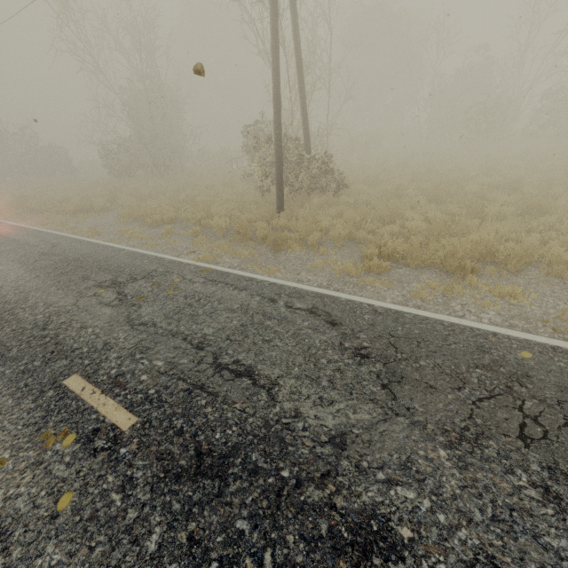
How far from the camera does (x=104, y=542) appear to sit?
2.29m

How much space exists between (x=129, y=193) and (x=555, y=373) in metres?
19.8

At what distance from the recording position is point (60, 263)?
7992mm

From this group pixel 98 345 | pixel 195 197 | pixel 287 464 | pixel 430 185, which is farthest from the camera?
pixel 195 197

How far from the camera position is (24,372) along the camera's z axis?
414 centimetres

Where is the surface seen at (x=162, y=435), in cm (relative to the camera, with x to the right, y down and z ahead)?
(-130, 163, 305)

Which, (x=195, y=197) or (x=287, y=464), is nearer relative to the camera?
(x=287, y=464)

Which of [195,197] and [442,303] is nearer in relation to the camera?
[442,303]

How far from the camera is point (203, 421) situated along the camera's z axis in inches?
124

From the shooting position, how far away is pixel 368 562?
204cm

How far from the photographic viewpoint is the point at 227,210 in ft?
36.2

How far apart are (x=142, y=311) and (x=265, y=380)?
3.06m

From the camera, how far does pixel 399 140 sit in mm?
26938

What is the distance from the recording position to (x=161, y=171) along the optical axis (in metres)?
21.6

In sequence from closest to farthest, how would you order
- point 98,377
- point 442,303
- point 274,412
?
point 274,412 → point 98,377 → point 442,303

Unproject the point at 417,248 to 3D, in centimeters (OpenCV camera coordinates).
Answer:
(287, -75, 609)

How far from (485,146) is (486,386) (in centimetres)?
2189

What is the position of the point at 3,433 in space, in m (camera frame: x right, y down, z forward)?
(-3.24, 1.73, 3.28)

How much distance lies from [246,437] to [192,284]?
3934 mm

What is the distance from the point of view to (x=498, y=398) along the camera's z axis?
3105 mm

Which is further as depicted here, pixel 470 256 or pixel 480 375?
pixel 470 256
